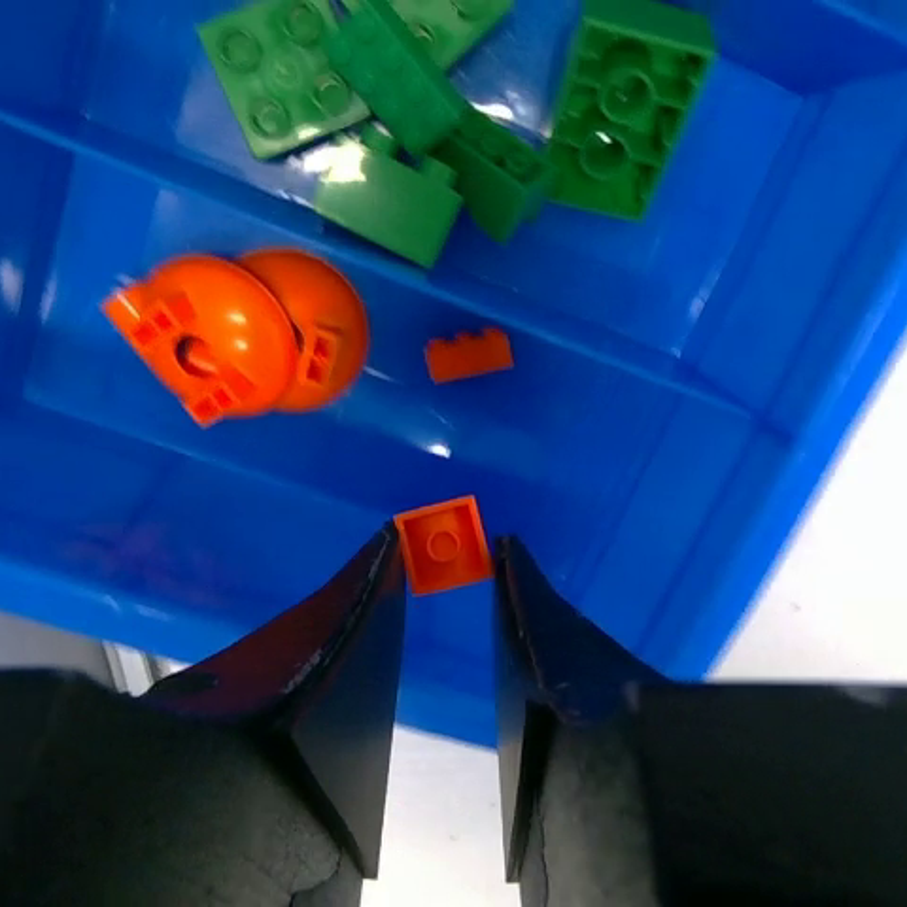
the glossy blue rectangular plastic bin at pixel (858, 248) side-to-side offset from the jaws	3.4 in to the right
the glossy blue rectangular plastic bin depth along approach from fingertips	2.0 in
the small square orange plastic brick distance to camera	5.8 in
